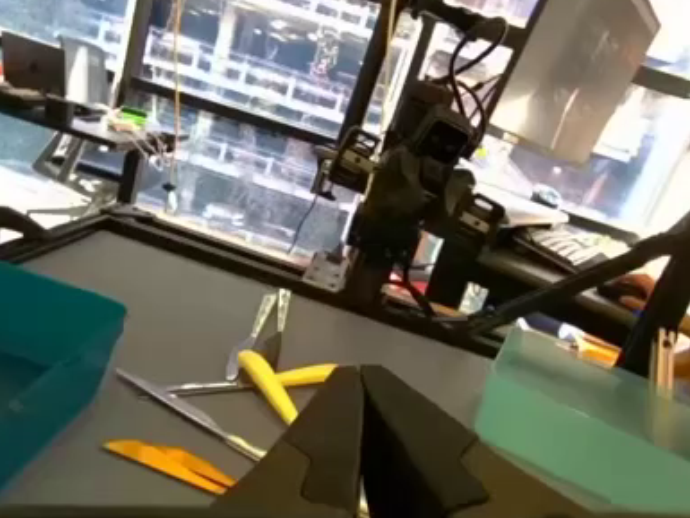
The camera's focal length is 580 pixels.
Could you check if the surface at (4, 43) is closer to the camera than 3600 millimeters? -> Yes
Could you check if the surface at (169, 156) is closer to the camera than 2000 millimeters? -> No
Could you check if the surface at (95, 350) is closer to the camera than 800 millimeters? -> Yes
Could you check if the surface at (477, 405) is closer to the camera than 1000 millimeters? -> Yes
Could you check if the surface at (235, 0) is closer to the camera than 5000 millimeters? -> Yes
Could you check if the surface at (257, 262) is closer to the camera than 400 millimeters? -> No
